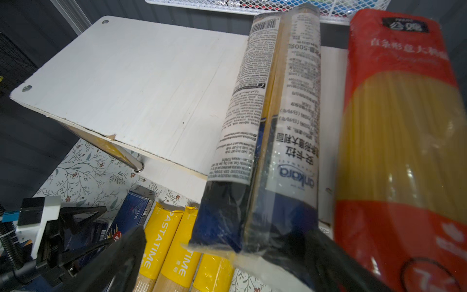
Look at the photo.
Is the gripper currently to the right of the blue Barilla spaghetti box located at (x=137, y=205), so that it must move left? Yes.
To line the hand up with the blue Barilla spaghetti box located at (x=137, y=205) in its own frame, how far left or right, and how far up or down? To line the gripper up with the blue Barilla spaghetti box located at (x=137, y=205) in its own frame, it should move 23.9cm to the left and 26.1cm down.
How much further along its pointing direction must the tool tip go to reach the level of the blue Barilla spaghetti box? The axial distance from the jaws to the blue Barilla spaghetti box is 27.1cm.
